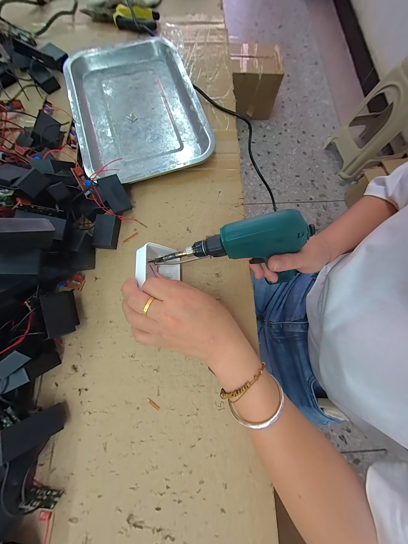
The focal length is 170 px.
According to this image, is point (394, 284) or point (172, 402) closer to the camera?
point (394, 284)

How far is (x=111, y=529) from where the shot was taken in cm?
18.7

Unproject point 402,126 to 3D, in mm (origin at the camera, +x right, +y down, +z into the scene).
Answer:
(1095, -804, 948)

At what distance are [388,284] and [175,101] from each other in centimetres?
43.1

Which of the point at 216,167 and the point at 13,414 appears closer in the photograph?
the point at 13,414

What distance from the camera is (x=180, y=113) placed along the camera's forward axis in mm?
312

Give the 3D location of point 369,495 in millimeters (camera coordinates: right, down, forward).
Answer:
(138, 186, 142)

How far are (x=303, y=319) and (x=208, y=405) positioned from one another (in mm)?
219

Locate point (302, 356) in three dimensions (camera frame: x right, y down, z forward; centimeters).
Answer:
(17.8, 15.3, 31.0)

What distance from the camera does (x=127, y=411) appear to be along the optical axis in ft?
0.697

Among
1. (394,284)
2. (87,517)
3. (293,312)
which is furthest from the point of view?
(293,312)

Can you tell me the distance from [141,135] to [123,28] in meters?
0.294

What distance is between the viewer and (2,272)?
6.56 inches

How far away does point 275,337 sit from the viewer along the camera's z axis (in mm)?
358

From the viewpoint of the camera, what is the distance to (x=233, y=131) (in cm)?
31.0

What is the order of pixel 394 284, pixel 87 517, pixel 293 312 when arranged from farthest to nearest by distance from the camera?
1. pixel 293 312
2. pixel 87 517
3. pixel 394 284

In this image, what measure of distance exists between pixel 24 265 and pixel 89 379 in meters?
0.156

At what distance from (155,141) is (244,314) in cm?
32.4

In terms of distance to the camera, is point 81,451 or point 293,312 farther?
point 293,312

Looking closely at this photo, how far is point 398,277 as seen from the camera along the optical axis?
167 mm

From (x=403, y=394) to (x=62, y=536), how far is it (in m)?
0.375

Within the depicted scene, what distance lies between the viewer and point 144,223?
0.268 m

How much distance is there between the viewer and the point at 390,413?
0.503 ft
